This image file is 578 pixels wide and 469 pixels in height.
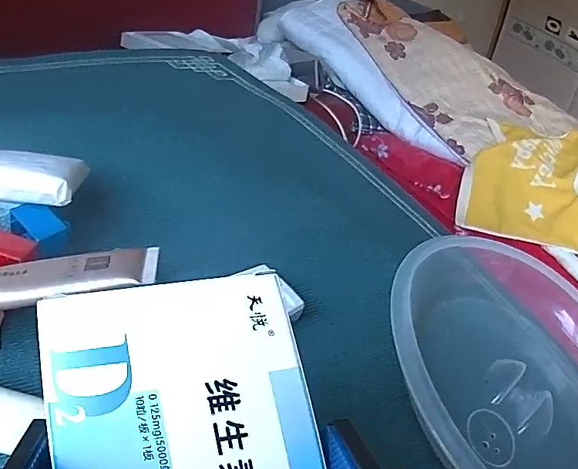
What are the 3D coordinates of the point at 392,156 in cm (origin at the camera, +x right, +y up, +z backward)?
(33.9, 25.4, -149.8)

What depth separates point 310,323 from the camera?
268 millimetres

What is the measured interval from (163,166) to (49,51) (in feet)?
3.221

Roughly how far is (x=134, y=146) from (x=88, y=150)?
39mm

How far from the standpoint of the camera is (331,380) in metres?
0.239

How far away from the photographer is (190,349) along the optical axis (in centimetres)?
11.0

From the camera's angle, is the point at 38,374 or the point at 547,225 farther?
the point at 547,225

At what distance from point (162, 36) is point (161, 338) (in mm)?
1273

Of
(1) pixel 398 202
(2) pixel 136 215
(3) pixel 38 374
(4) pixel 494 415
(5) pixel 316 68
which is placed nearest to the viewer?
(3) pixel 38 374

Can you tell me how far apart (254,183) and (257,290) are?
258 mm

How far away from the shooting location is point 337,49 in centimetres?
152.3

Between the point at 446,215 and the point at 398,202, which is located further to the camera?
the point at 446,215

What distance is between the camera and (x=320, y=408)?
22.2cm

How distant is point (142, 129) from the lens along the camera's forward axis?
0.393 meters

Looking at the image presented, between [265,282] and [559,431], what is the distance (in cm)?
23.9

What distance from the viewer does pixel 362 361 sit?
25.7cm

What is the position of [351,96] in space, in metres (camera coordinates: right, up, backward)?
(0.224, 0.465, -1.551)

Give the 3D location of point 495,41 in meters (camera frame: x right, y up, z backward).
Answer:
(1.873, 1.712, -3.641)

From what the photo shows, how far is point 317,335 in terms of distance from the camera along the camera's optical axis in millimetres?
263

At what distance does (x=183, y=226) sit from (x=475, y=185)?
123.6 cm

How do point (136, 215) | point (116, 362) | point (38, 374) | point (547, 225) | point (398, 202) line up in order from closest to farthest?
point (116, 362) → point (38, 374) → point (136, 215) → point (398, 202) → point (547, 225)

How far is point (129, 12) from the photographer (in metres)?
1.199

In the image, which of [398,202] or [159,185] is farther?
[398,202]
